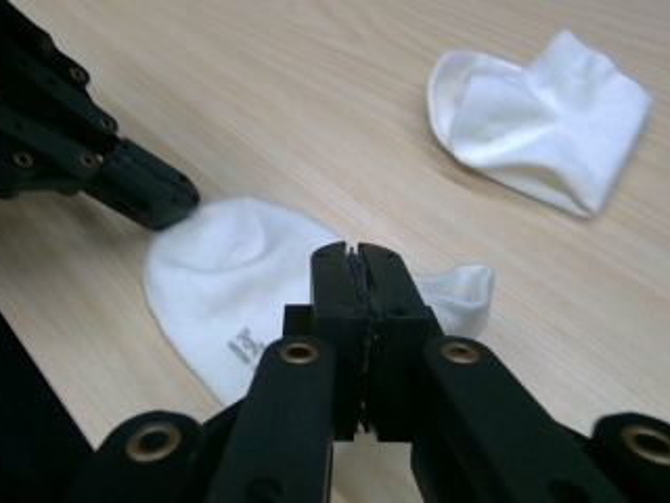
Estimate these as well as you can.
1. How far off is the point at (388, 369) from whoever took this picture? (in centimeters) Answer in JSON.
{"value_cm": 7.5}
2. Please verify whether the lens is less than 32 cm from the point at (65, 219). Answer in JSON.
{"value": true}
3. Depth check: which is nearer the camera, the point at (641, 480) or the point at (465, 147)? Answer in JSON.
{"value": "point at (641, 480)"}
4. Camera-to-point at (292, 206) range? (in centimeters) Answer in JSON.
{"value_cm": 21.0}
